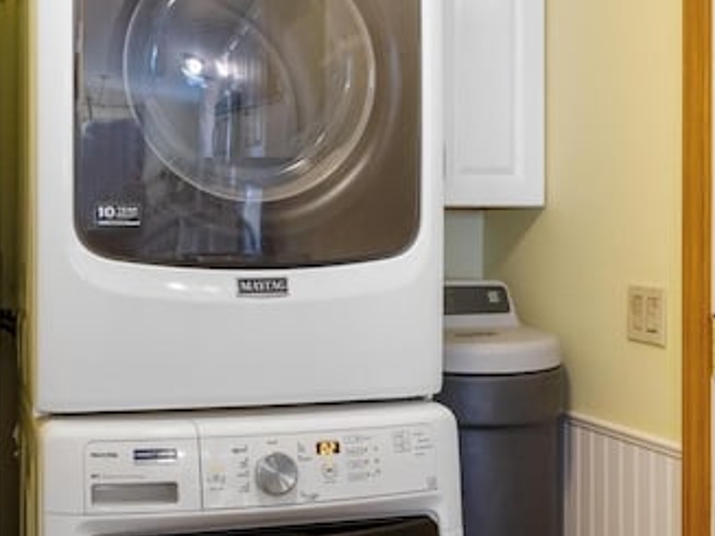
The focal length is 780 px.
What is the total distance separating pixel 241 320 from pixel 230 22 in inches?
19.0

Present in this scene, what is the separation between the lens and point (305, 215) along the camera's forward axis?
4.20 ft

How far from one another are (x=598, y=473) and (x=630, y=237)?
0.51 m

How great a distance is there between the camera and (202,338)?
3.93 feet

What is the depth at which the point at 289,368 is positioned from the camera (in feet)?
4.12

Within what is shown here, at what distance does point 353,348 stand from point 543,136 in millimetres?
893

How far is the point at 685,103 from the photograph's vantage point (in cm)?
157

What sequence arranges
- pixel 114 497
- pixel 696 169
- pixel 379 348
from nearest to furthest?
1. pixel 114 497
2. pixel 379 348
3. pixel 696 169

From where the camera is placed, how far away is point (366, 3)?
1322 millimetres

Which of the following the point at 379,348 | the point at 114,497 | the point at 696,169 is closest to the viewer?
the point at 114,497

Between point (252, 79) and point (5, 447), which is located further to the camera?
point (5, 447)

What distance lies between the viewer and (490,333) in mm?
1851

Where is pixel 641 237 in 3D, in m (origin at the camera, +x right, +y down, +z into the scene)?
(0.56, -0.06, 1.68)

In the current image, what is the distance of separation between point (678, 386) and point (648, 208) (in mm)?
349

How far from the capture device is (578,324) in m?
1.86

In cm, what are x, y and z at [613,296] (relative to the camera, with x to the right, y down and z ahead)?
(53, 6, 176)

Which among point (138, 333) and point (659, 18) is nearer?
point (138, 333)

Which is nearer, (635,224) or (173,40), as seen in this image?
(173,40)

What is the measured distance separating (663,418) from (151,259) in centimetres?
105

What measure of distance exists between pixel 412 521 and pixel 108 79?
2.78ft

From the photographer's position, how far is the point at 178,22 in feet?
4.00

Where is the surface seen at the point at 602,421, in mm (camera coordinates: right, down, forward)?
(508, 327, 1770)

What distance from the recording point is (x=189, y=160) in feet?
4.00
